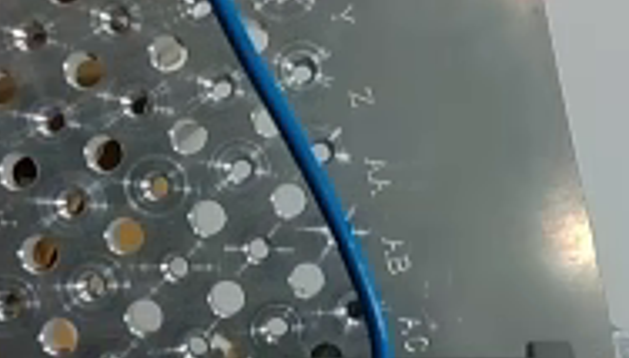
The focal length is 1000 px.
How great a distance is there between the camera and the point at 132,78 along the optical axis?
0.812ft

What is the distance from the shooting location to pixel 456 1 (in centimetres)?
25.1

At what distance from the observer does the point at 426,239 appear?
0.811ft

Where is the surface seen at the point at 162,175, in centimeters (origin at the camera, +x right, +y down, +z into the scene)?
(-3.6, -0.1, 24.7)

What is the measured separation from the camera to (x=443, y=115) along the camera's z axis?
0.818 feet

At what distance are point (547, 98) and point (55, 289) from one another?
12.8 centimetres

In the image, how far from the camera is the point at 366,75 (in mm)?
249

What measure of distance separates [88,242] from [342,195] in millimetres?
62

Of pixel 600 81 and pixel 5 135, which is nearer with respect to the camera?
pixel 5 135

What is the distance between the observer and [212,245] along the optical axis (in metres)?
0.25

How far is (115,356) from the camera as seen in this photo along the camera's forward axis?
244 mm

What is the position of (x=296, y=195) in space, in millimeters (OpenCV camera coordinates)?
(-4, 4, 247)

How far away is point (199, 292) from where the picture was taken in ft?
0.81

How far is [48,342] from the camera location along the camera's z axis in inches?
9.59

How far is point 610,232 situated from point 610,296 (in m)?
0.02

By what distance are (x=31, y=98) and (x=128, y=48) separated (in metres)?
0.03

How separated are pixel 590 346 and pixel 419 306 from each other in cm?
4.5

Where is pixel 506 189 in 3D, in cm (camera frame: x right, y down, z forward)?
(4.8, 0.2, 24.9)

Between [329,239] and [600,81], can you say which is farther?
[600,81]

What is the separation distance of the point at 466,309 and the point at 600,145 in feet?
0.20
